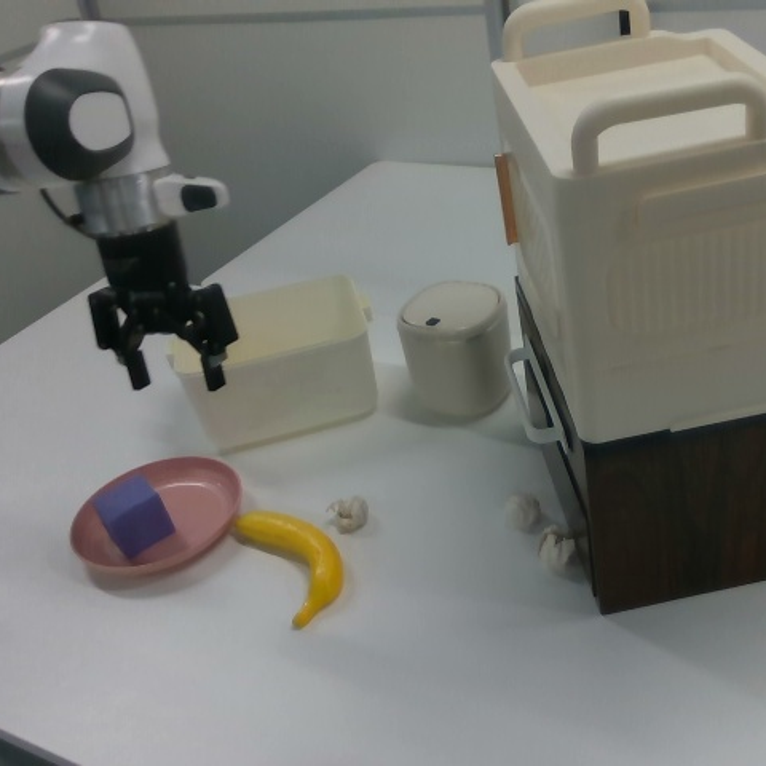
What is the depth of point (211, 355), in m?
0.940
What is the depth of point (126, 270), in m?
0.897
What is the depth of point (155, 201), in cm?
88.4
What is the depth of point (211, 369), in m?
0.948
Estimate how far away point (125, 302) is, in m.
0.946
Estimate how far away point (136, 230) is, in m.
0.893
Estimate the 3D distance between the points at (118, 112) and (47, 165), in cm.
8.2
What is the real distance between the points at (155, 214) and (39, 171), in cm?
12.5
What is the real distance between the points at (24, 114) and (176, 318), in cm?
24.0
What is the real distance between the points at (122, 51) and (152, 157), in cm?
9.2
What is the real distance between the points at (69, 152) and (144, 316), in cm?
20.9
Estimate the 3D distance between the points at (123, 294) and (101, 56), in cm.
22.6
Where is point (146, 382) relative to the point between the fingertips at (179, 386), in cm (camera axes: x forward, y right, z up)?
1.8, -4.0, 0.5
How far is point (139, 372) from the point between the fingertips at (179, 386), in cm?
4.7
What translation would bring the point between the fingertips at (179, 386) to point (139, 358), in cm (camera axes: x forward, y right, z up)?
0.8, -4.3, 2.9
